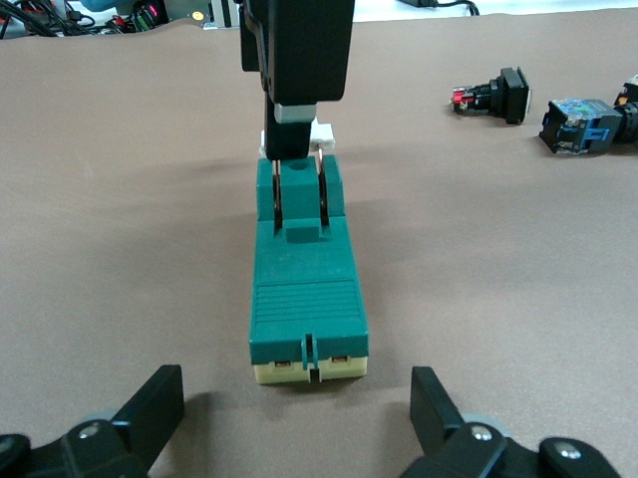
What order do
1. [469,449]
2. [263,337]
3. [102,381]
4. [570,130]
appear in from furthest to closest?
[570,130], [102,381], [263,337], [469,449]

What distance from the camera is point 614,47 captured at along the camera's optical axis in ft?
1.674

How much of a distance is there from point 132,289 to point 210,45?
0.474 metres

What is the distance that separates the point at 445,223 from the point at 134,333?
0.586ft

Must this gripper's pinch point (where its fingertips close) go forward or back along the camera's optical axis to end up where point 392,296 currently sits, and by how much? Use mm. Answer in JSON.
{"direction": "forward", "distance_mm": 26}

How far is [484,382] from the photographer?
0.154 m

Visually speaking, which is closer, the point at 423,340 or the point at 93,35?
the point at 423,340

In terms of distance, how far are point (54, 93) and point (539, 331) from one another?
19.77 inches

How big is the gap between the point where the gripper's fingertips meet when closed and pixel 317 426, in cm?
2.4

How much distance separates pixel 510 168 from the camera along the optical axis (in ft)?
0.919

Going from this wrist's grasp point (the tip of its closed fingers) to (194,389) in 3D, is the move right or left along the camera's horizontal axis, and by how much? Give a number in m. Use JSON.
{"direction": "left", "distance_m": 0.041}

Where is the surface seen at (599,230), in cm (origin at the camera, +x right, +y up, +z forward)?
(16.4, 0.8, 22.6)

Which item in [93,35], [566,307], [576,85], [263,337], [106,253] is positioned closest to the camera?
[263,337]

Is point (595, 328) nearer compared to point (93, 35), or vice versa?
point (595, 328)

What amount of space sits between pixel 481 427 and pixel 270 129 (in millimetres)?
151

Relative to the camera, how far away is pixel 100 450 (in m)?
0.097

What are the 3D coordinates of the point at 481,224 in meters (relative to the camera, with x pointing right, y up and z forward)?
(0.096, 0.011, 0.232)

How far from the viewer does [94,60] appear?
0.505 meters

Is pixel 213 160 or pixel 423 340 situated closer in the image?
pixel 423 340

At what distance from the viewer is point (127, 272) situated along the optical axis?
0.674 feet

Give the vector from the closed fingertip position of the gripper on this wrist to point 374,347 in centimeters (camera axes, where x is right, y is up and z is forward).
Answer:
(3.3, 1.7, 0.4)

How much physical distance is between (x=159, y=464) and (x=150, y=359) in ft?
0.148

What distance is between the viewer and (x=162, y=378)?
13.7cm

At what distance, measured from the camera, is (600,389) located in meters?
0.151

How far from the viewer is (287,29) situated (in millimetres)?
148

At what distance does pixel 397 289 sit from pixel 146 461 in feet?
0.417

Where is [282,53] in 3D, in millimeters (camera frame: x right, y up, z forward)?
(-16, 76, 153)
